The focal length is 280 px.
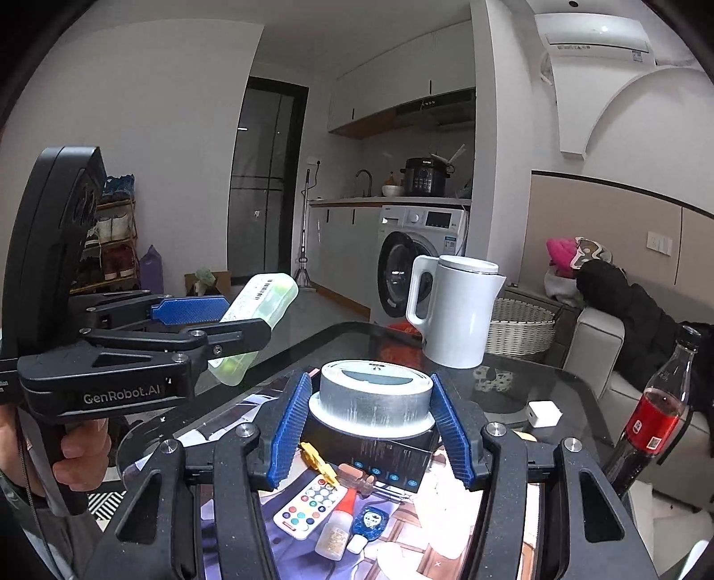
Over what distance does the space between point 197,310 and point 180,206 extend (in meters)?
1.77

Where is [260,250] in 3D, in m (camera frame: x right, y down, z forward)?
(-1.049, -0.560, 2.445)

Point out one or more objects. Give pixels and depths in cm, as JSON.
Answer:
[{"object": "grey round container", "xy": [373, 397], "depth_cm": 9.3}]

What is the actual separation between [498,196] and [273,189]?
6.644ft

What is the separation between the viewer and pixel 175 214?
4.479 ft

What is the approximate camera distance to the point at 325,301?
7.849 ft

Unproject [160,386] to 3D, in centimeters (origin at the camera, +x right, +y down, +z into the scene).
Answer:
(-7.7, 2.8, 7.6)

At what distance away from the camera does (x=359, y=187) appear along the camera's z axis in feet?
8.74

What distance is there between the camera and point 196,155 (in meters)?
1.32

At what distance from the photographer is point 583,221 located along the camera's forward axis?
1161 millimetres

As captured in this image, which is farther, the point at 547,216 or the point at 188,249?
the point at 188,249

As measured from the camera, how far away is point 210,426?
31.0 centimetres

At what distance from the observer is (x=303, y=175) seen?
2411mm

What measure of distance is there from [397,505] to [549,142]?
1.95 metres

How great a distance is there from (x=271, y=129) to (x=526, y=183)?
2251 millimetres

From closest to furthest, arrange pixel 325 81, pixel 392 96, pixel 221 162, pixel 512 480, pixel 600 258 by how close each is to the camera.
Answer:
pixel 512 480
pixel 600 258
pixel 221 162
pixel 392 96
pixel 325 81

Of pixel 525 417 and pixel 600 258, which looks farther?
pixel 600 258

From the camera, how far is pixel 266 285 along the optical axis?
6.70 inches
